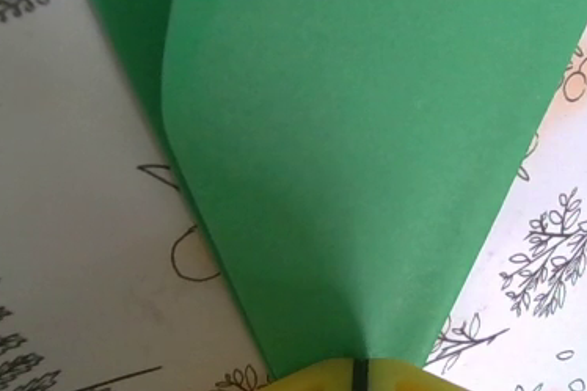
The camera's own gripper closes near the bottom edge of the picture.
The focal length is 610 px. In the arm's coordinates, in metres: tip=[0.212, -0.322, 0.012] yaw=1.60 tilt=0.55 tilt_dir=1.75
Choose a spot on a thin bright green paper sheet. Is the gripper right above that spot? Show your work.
Thin bright green paper sheet: pixel (369, 40)
Where the gripper would land: (352, 384)
Error right in the image ~ 0.002 m
Error up in the image ~ 0.054 m
Image right, in the arm's axes = (cos(yaw), sin(yaw)) = (cos(1.60), sin(1.60)) = (-0.029, 1.000)
Image up, in the arm's axes = (-sin(yaw), cos(yaw)) = (-1.000, -0.029)
Move = error right * image right + error up * image up = 0.002 * (-0.029, 1.000) + 0.054 * (-1.000, -0.029) = (-0.054, 0.000) m
New position = tip + move = (0.212, -0.322) + (-0.054, 0.000) = (0.158, -0.322) m
Length of the move = sqrt((-0.054)**2 + 0.000**2) = 0.054 m
Lined up (within 0.02 m)? 0.054 >= 0.02, so no
